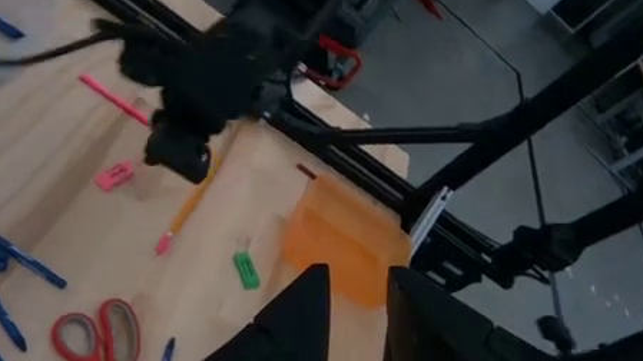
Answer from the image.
Distance from the claw tips to the red-handled scissors is estimated at 42.5 cm.
